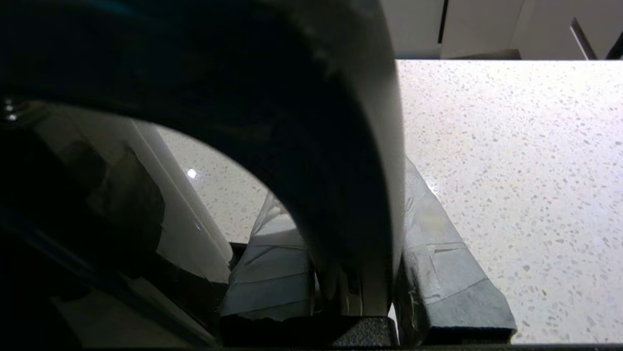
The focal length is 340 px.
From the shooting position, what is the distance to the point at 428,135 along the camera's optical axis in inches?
12.28

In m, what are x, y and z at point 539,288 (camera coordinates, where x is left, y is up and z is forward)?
(-0.150, -0.074, 0.218)

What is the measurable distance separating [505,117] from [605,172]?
0.089 meters

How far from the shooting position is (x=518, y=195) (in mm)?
261

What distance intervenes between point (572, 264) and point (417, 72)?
0.786 feet

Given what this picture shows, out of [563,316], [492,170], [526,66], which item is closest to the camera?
[563,316]

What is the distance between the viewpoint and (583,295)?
0.693 feet

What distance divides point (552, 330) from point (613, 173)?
145mm

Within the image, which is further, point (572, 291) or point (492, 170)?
point (492, 170)

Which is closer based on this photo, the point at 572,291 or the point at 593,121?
the point at 572,291

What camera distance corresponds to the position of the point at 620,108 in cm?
30.1

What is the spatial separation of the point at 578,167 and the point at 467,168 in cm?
8.7

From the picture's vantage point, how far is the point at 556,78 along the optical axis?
0.335 m

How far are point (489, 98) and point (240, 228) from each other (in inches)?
10.58

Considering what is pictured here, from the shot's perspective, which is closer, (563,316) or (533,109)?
(563,316)

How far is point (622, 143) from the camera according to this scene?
0.277m

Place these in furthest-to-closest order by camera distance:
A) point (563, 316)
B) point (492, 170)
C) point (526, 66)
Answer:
point (526, 66)
point (492, 170)
point (563, 316)

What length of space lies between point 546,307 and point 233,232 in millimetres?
231

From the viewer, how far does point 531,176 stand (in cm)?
26.9

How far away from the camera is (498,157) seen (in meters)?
0.284

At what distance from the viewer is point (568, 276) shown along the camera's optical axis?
0.720 feet

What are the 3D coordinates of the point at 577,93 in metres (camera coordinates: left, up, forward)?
(-0.258, 0.080, 0.319)

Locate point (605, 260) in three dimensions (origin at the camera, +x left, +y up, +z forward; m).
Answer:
(-0.198, -0.057, 0.222)
